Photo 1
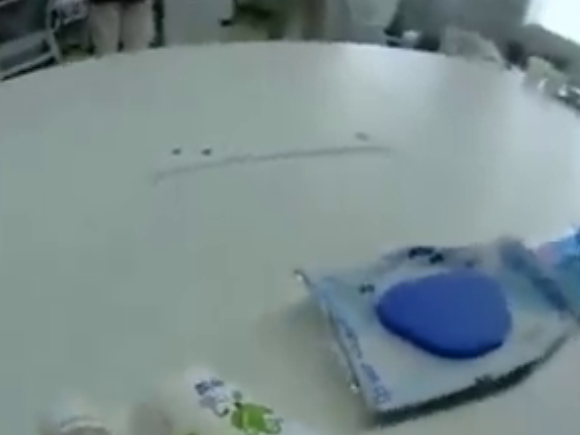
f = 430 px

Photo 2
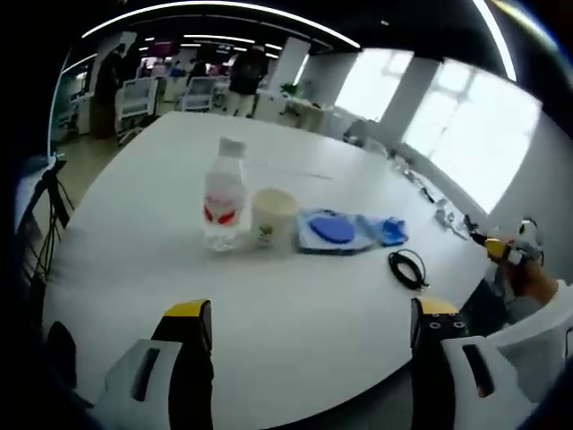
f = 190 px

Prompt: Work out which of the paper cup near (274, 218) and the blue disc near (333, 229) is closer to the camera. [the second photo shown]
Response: the paper cup

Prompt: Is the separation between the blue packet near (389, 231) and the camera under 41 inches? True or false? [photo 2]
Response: true

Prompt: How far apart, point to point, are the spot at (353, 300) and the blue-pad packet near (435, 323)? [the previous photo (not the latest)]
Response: 2.3 inches

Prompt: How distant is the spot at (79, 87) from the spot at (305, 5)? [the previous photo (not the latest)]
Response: 118.8 inches

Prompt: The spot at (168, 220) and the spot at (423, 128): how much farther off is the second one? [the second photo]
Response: 73.6 inches

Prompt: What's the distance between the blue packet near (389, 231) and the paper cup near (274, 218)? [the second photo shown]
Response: 14.4 inches

